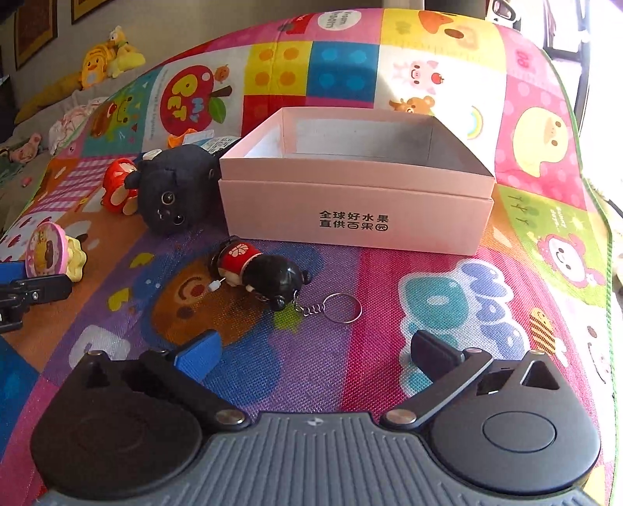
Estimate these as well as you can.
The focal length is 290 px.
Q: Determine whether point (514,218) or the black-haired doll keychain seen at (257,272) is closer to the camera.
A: The black-haired doll keychain seen at (257,272).
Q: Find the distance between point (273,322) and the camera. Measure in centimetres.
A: 16.8 cm.
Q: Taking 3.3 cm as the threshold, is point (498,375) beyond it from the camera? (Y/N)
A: Y.
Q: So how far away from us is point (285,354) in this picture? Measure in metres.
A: 0.151 m.
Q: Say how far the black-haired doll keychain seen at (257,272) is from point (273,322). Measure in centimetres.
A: 3.1 cm.
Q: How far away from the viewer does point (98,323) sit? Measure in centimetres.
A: 15.9 cm.
